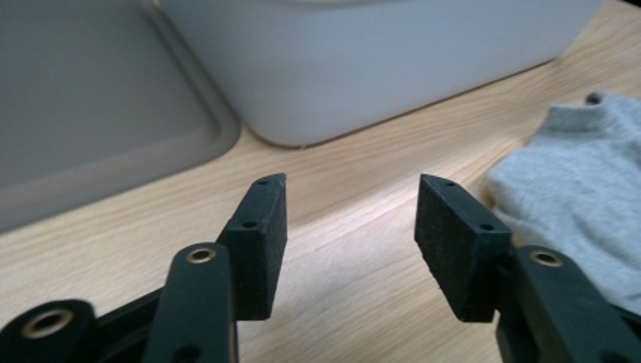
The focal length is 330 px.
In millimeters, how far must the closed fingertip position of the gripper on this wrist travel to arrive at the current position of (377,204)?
48

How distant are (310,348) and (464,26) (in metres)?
0.169

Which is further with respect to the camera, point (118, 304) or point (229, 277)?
point (118, 304)

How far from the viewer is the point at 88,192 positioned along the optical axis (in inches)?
5.70

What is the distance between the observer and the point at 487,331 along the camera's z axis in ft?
0.402

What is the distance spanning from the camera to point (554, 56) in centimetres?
27.1

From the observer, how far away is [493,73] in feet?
0.753

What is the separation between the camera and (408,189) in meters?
0.166

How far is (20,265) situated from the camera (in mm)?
121

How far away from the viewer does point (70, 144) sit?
0.161 meters

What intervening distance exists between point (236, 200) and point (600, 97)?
0.212 m

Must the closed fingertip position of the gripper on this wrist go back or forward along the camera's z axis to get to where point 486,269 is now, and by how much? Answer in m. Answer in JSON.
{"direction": "back", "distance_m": 0.043}

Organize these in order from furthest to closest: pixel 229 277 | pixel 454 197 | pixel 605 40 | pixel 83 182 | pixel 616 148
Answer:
pixel 605 40 > pixel 616 148 > pixel 83 182 > pixel 454 197 > pixel 229 277

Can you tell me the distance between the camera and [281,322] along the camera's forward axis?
11.8cm

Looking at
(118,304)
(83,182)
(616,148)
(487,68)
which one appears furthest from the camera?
(487,68)

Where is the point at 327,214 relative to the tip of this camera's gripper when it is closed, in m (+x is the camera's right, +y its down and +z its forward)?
(-0.007, 0.007, 0.038)

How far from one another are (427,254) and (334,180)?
7.7 cm

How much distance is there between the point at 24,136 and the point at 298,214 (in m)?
0.141

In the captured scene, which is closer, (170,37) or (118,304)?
(118,304)

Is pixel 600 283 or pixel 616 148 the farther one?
pixel 616 148

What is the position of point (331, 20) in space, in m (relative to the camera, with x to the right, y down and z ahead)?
(0.004, -0.062, 0.126)

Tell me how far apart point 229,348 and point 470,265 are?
0.052 metres

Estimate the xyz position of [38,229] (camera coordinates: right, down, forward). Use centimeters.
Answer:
(-11.4, 1.9, 13.1)

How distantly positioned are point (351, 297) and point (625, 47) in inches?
15.02

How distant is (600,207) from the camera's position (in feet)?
0.500

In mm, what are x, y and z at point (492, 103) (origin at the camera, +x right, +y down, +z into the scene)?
(119, -54, 226)

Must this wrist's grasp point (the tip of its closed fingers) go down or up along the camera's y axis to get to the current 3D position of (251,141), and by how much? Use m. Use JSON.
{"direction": "up", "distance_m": 0.029}
